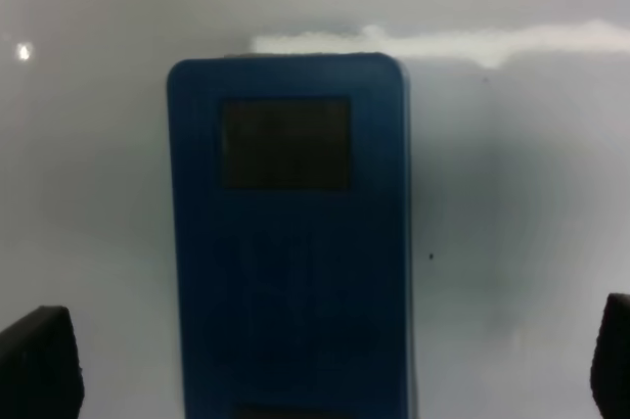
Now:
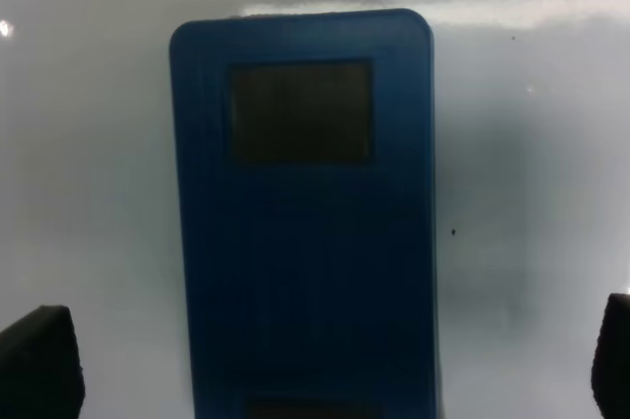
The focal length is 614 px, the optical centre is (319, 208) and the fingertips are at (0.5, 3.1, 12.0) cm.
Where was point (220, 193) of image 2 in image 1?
[209, 215]
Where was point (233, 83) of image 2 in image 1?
[223, 115]
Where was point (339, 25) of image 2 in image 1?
[321, 66]
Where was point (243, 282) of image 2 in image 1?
[229, 297]
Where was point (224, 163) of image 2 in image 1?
[213, 187]
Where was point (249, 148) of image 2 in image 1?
[236, 174]
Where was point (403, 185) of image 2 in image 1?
[377, 209]
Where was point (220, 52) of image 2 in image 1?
[212, 87]
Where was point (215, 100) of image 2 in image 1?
[206, 130]
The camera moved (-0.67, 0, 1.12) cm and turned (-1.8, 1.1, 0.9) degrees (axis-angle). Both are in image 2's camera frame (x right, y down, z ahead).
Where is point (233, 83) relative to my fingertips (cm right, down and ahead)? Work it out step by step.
Match in image 1: (223, 115)
Lens distortion: small
Without the rotation = (223, 115) rotated by (1.8, -1.1, -0.9) degrees = (209, 96)
Parallax in x = 209 − 233 = -24 px
Pixels from centre = 209 − 319 = -110 px
Depth = (focal length × move right − pixels from centre × move ahead) / parallax = (614 × (-0.67) − (-110) × 1.12) / (-24) = (-411.38 − (-123.2)) / (-24) = -288.18 / (-24) = 12.0 cm
Right of the camera = (x − centre x) × depth / focal length = (233 − 319) × 12.0 / 614 = -1.7 cm
Down from the camera = (y − centre y) × depth / focal length = (83 − 208) × 12.0 / 614 = -2.4 cm
Offset = (right, down, depth) − fingertips = (-1.7, -2.4, 12.0) − (0.5, 3.1, 12.0) = (-2.2, -5.5, 0.0) cm
Would closing now pinch that exact spot? no
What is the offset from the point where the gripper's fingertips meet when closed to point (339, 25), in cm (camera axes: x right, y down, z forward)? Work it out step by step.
Match in image 1: (321, 66)
Lens distortion: small
Without the rotation = (321, 66) rotated by (1.8, -1.1, -0.9) degrees = (307, 46)
Parallax in x = 307 − 339 = -32 px
Pixels from centre = 307 − 319 = -12 px
Depth = (focal length × move right − pixels from centre × move ahead) / parallax = (614 × (-0.67) − (-12) × 1.12) / (-32) = (-411.38 − (-13.44)) / (-32) = -397.94 / (-32) = 12.4 cm
Right of the camera = (x − centre x) × depth / focal length = (339 − 319) × 12.4 / 614 = 0.4 cm
Down from the camera = (y − centre y) × depth / focal length = (25 − 208) × 12.4 / 614 = -3.7 cm
Offset = (right, down, depth) − fingertips = (0.4, -3.7, 12.4) − (0.5, 3.1, 12.0) = (-0.1, -6.8, 0.4) cm
Would closing now pinch that exact spot? no
